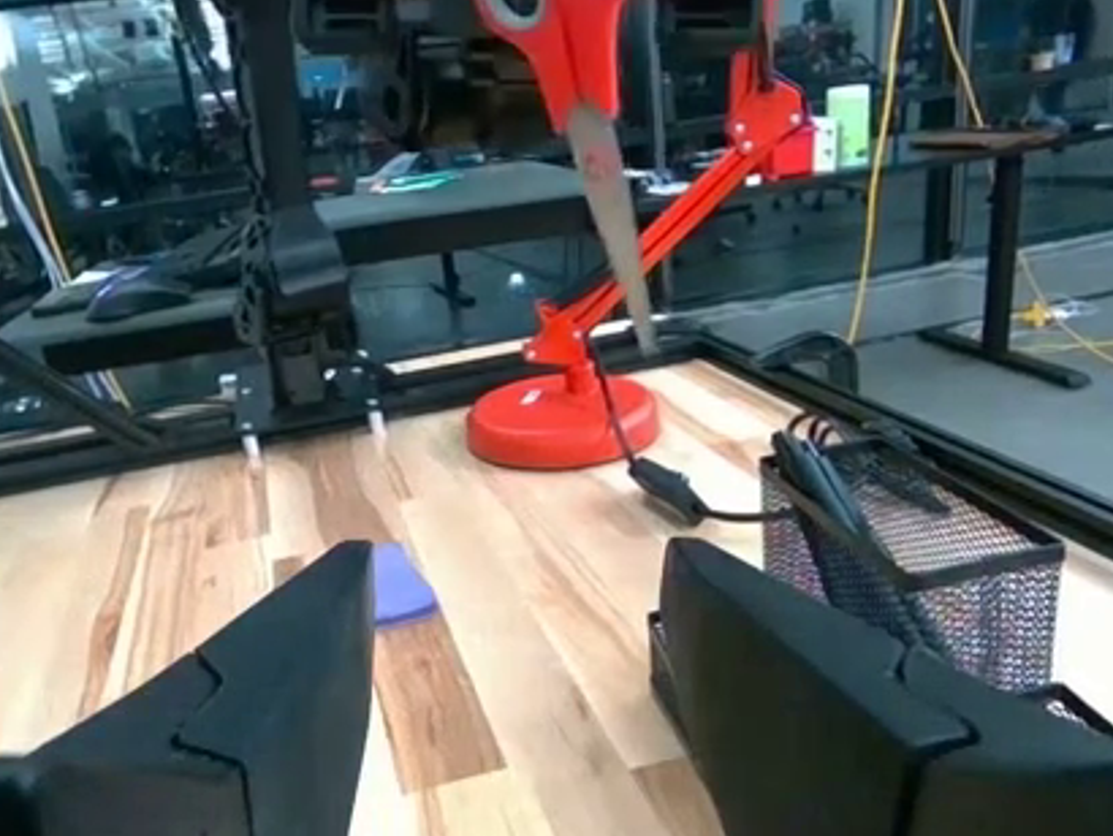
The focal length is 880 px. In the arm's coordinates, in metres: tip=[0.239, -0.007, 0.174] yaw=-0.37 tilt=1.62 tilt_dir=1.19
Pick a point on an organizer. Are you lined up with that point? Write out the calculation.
Organizer: at (948, 582)
Where the gripper would land if it went straight down: below the picture
Error right in the picture ≈ 0.134 m
Error up in the picture ≈ 0.145 m
Picture right, in the arm's axes = (cos(yaw), sin(yaw)) = (cos(-0.37), sin(-0.37)) = (0.932, -0.362)
Picture up, in the arm's axes = (-sin(yaw), cos(yaw)) = (0.362, 0.932)
Move = error right × picture right + error up × picture up = 0.134 × (0.932, -0.362) + 0.145 × (0.362, 0.932) = (0.177, 0.087) m
Target = tip + move = (0.239, -0.007) + (0.177, 0.087) = (0.416, 0.080) m
Distance to move = √(0.177² + 0.087²) = 0.197 m
Lined up (within 0.02 m)? 0.197 ≥ 0.02, so no
